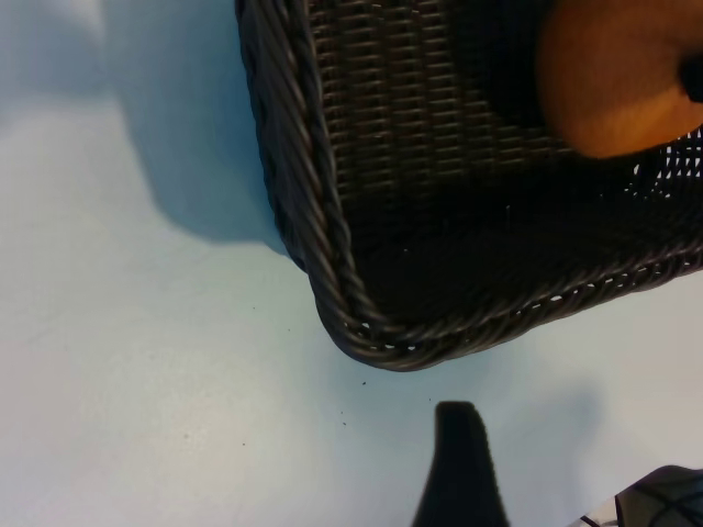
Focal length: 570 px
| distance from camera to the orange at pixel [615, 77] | 24.0 cm |
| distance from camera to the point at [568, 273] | 23.1 cm |
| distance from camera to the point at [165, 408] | 24.7 cm |
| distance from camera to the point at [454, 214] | 28.8 cm |
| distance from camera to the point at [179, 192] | 23.8 cm |
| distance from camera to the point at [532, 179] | 30.6 cm |
